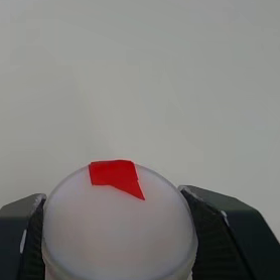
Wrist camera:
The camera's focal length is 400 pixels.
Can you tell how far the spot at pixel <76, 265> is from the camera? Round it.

0.08 metres.

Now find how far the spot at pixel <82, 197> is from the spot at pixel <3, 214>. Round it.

~0.02 metres

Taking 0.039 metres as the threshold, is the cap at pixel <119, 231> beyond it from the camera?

yes

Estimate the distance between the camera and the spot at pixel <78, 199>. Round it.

That's 0.09 metres.

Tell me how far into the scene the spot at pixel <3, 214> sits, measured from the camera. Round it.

It's about 0.08 metres away.

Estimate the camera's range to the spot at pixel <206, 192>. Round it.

It's 0.10 metres away.

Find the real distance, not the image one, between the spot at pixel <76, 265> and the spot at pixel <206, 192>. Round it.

Straight line: 0.04 metres.

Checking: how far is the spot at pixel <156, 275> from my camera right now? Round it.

The depth is 0.08 metres.

